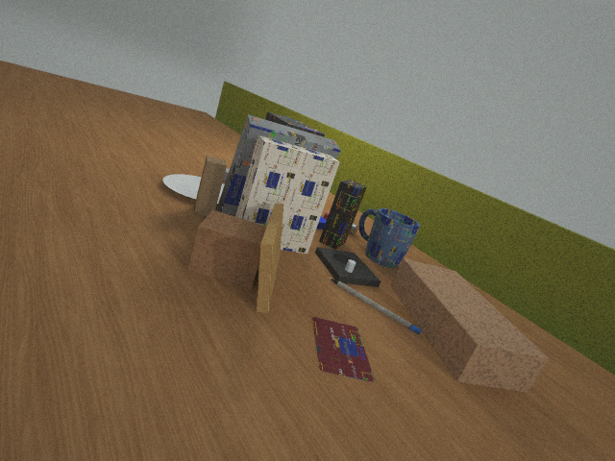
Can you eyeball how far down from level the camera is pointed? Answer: 19°
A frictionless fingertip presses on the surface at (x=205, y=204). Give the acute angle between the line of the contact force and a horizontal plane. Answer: 0°
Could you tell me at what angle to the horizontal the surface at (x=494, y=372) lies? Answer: 90°
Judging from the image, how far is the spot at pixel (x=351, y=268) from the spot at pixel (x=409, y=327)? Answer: 0.118 metres
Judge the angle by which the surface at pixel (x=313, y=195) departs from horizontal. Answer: 90°
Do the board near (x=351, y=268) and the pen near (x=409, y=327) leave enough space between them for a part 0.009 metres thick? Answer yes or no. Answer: No
